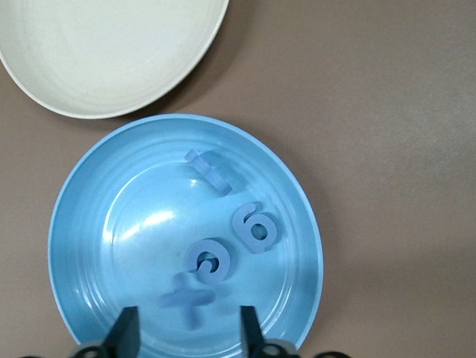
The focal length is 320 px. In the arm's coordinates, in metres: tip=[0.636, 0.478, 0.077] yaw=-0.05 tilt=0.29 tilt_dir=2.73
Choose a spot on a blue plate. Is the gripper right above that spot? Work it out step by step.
Blue plate: pixel (153, 211)
Going straight down, the gripper lands at: (222, 283)
Error right in the picture ≈ -0.055 m
Error up in the picture ≈ 0.051 m
Picture right, in the arm's axes = (cos(yaw), sin(yaw)) = (cos(-0.05), sin(-0.05)) = (0.999, -0.050)
Picture up, in the arm's axes = (-sin(yaw), cos(yaw)) = (0.050, 0.999)
Move = error right × picture right + error up × picture up = -0.055 × (0.999, -0.050) + 0.051 × (0.050, 0.999) = (-0.052, 0.054) m
Target = tip + move = (0.636, 0.478) + (-0.052, 0.054) = (0.584, 0.532) m
Distance to move = √((-0.052)² + 0.054²) = 0.075 m
Lined up (within 0.02 m)? 0.075 ≥ 0.02, so no
